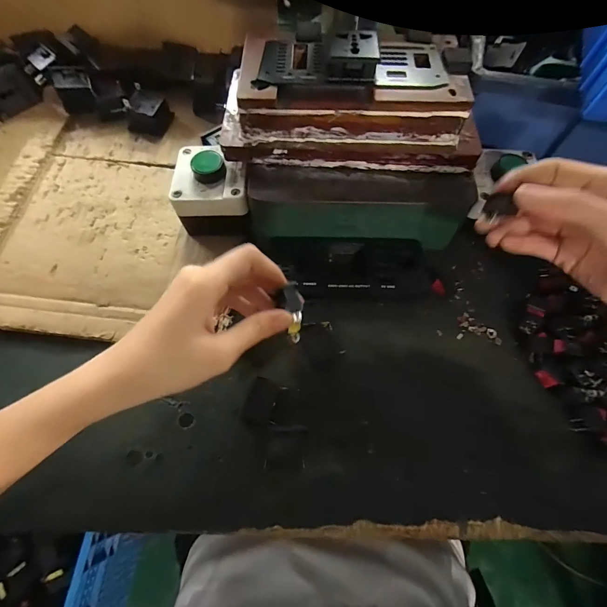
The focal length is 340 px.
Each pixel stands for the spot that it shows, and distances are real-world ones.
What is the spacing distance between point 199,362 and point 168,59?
40.1 cm

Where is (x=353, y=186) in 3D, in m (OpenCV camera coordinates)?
(0.043, -0.100, 0.292)

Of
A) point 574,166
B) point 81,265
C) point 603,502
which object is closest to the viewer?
point 574,166

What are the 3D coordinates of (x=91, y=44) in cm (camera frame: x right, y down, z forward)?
(-24.8, -30.4, 40.0)

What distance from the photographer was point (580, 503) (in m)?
0.250

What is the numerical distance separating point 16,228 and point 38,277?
0.065 metres

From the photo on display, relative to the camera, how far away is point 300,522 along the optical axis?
0.248 m

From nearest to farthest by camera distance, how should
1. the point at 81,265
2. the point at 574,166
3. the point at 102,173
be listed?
the point at 574,166
the point at 81,265
the point at 102,173

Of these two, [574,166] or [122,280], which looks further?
[122,280]

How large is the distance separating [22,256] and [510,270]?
0.465m

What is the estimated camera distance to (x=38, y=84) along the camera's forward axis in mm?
384

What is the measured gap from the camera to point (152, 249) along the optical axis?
1.089ft

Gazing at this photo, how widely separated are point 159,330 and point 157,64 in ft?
1.268

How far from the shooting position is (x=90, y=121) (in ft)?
1.294

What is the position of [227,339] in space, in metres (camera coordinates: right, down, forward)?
(-0.046, 0.022, 0.207)

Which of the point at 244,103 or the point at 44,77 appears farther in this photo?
the point at 44,77

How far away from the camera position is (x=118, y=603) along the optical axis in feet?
2.381

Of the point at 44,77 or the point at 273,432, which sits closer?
the point at 273,432

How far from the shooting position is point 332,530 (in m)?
0.241

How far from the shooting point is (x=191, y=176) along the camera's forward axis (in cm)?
30.8

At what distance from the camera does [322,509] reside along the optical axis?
0.834 ft

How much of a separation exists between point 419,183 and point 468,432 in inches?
8.17

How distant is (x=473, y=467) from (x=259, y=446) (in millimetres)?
164
